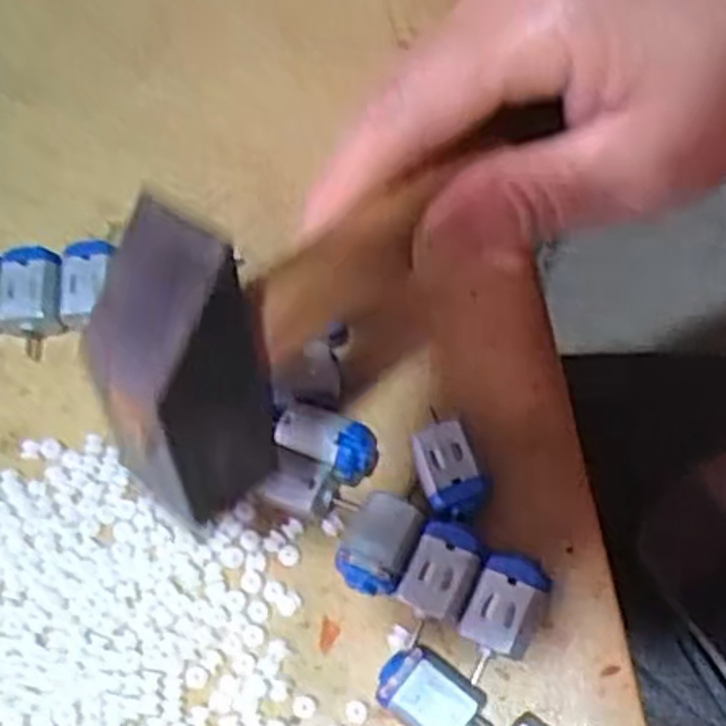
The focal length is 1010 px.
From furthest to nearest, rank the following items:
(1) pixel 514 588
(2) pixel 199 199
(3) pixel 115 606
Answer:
(2) pixel 199 199
(3) pixel 115 606
(1) pixel 514 588

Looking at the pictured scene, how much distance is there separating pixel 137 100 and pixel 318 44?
0.224ft

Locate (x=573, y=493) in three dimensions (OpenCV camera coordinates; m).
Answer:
(0.062, 0.039, 0.292)

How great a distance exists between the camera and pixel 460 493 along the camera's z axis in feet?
0.929

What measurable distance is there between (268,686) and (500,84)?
17.0 centimetres

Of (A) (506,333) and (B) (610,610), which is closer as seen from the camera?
(B) (610,610)

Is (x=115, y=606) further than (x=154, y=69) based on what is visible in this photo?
No

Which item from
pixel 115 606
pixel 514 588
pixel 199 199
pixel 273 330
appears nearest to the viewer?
pixel 273 330

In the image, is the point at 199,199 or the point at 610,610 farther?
the point at 199,199

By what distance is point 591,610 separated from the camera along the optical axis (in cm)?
27.8

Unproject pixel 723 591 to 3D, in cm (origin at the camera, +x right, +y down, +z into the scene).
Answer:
(14.6, 9.3, 39.5)

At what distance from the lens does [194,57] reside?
0.381 meters

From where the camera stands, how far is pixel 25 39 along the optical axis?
0.393 metres

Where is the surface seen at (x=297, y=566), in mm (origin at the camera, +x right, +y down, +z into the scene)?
(-19, 60, 293)

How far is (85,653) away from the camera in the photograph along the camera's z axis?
11.33 inches

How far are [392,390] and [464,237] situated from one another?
8.7cm

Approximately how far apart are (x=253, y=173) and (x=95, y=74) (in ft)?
0.250

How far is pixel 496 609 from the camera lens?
266mm

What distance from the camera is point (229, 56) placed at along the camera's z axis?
1.241 feet

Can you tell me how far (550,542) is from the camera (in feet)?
0.945

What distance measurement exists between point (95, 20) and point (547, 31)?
0.233 m

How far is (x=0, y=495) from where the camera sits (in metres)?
0.311

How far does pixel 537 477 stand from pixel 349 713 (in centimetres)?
8.6
